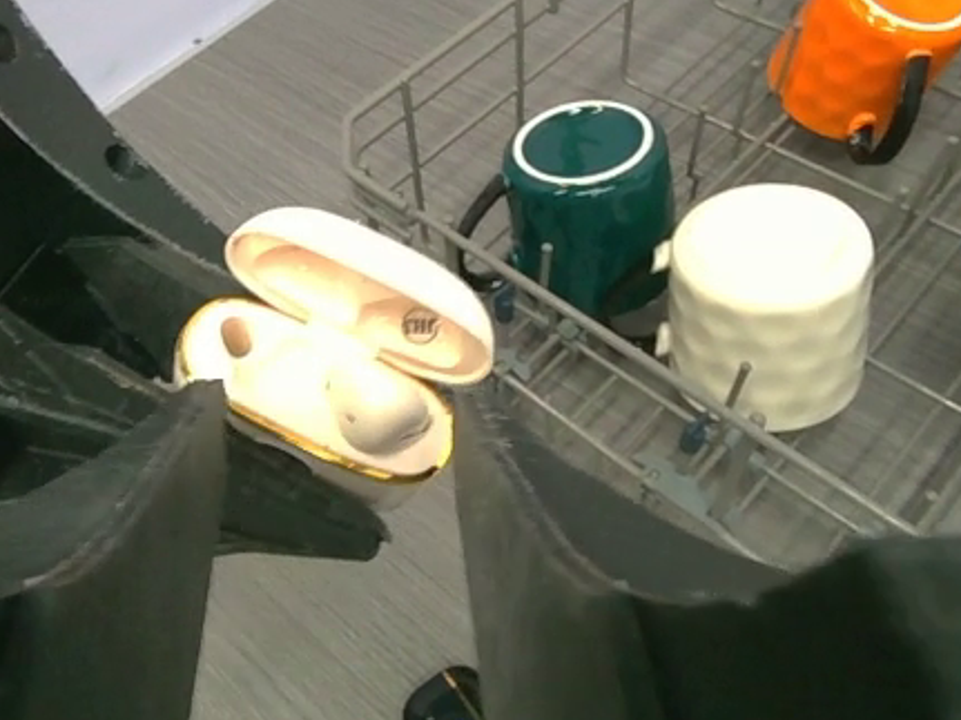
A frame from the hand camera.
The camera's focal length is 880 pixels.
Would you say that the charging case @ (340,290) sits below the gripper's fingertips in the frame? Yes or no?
No.
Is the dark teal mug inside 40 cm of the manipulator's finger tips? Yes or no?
yes
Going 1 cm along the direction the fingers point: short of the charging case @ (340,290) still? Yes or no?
yes
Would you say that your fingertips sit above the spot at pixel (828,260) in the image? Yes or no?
No.
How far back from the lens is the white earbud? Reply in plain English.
I'd say 14.8 cm.
